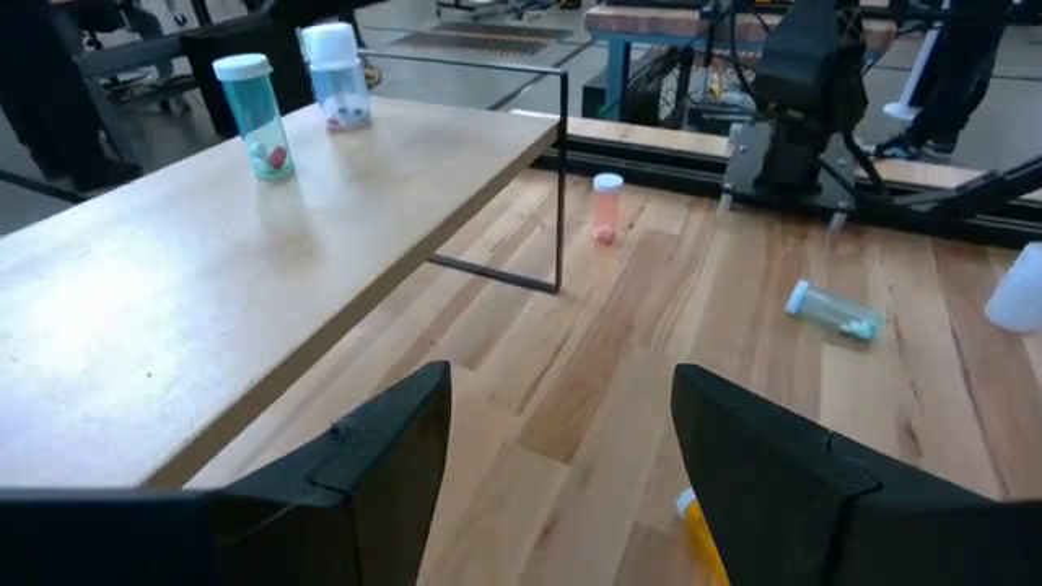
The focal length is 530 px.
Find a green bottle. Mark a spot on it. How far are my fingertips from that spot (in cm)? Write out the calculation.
Where the fingertips would meet: pixel (573, 389), depth ≈ 11.0 cm
Green bottle: pixel (249, 98), depth ≈ 27.9 cm
Ahead = object depth − fingertip depth = 27.9 − 11.0 = 16.9 cm
Right of the fingertips ≈ -15.7 cm
Down from the fingertips ≈ -12.5 cm
Distance = √(ahead² + right² + down²) = √(16.9² + (-15.7)² + (-12.5)²) = 26.2 cm
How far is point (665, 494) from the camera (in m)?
0.301
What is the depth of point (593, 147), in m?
0.658
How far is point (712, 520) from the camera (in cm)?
9.0
